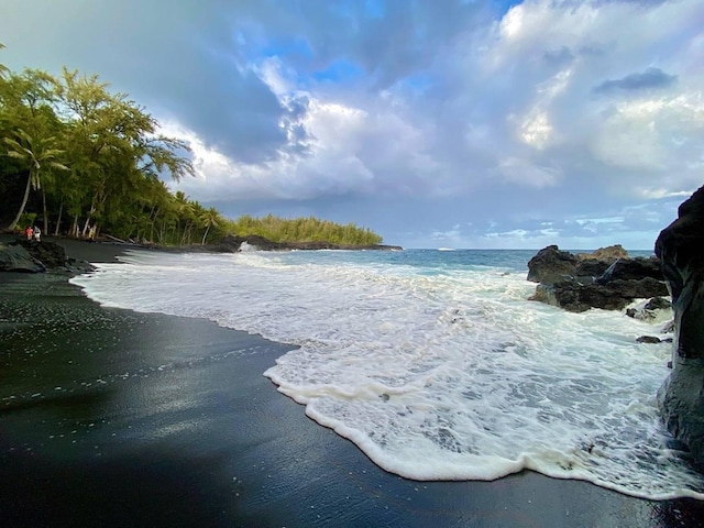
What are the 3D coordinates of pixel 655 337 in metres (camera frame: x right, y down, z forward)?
(5.36, 1.29, 6.13)

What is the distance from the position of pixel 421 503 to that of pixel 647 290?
35.2ft

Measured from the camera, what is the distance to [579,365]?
475 centimetres

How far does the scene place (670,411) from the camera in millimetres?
3025

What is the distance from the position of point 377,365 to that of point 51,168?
31175mm

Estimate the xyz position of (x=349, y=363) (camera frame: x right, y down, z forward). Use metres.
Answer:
(-0.03, 1.26, 4.40)

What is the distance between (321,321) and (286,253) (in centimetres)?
4746

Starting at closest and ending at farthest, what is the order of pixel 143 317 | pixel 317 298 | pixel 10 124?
pixel 143 317, pixel 317 298, pixel 10 124

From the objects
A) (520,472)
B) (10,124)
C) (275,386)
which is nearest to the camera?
(520,472)

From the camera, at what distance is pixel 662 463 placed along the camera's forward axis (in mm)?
2521

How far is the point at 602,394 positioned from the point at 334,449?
122 inches

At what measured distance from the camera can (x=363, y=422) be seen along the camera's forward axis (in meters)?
2.92

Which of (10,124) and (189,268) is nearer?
(189,268)

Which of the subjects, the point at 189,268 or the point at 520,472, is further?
the point at 189,268

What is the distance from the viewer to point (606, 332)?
22.4 ft

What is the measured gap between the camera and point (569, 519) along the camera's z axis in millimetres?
1971

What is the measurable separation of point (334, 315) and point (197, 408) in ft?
14.6

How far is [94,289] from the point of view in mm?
9273

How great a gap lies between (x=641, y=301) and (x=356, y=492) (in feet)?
32.8

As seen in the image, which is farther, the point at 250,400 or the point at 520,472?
the point at 250,400

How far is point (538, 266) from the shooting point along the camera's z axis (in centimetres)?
1577

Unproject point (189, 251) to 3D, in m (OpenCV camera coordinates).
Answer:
(-19.36, -1.51, 41.41)

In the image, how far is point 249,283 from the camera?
39.3ft
